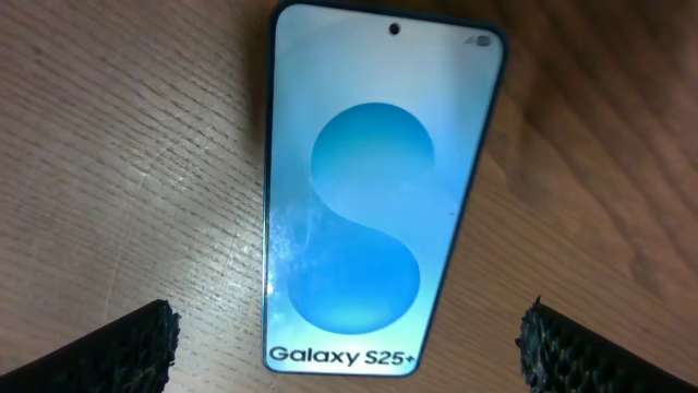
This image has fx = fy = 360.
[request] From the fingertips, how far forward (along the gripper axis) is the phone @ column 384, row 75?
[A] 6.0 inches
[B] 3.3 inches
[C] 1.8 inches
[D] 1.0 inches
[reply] [C]
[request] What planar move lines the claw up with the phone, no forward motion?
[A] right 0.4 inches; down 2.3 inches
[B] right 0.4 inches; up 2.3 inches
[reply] [B]
